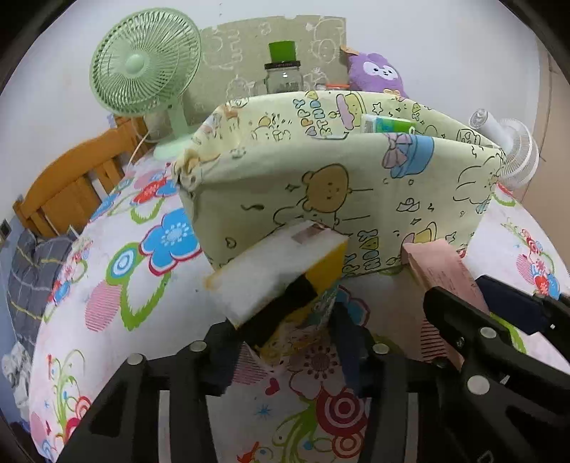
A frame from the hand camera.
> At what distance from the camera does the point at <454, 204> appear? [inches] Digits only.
3.9
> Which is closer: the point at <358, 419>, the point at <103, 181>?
point at <358, 419>
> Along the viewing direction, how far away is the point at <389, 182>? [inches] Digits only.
3.3
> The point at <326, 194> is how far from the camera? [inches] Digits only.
3.4
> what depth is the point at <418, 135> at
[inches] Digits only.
2.9
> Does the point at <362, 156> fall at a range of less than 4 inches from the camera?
Yes
